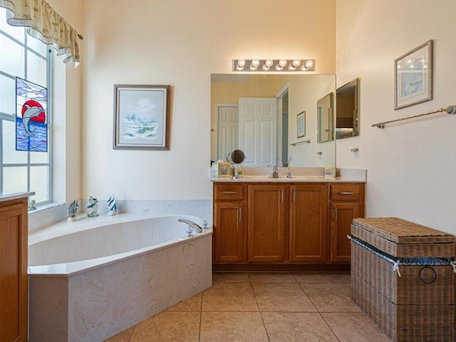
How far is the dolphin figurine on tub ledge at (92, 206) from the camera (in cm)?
276.9
